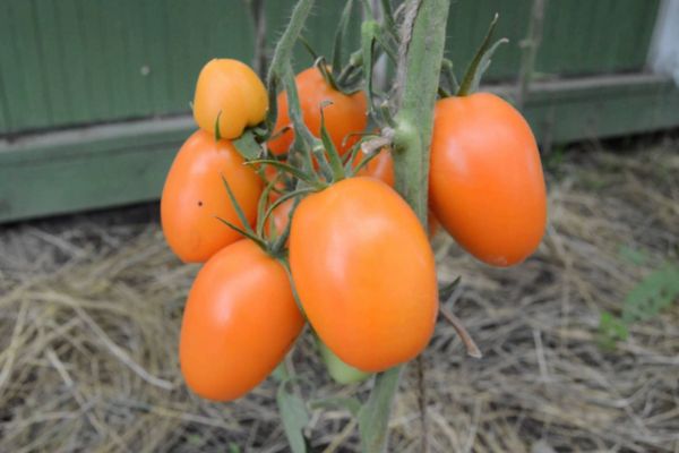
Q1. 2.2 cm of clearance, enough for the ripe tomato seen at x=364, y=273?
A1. no

